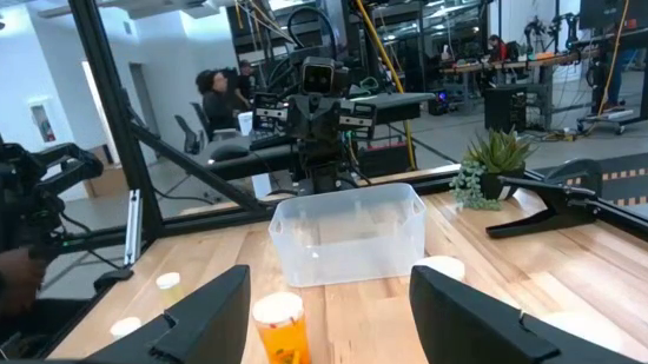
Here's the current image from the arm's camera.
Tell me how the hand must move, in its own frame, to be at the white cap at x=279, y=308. Left: 28mm / down: 140mm / forward: 192mm.
